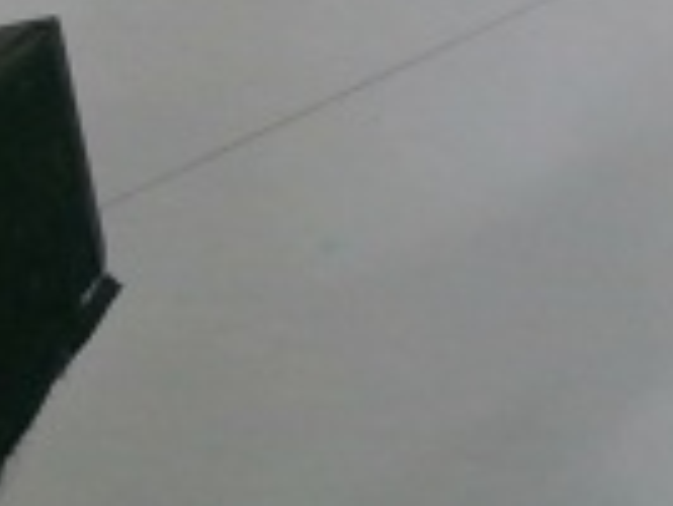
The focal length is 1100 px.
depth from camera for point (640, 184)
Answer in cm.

About 18.6 cm.

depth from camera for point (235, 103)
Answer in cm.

About 19.3 cm.

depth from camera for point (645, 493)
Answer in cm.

About 16.6 cm.

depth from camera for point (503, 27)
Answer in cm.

About 19.9 cm.

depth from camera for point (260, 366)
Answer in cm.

About 17.5 cm.

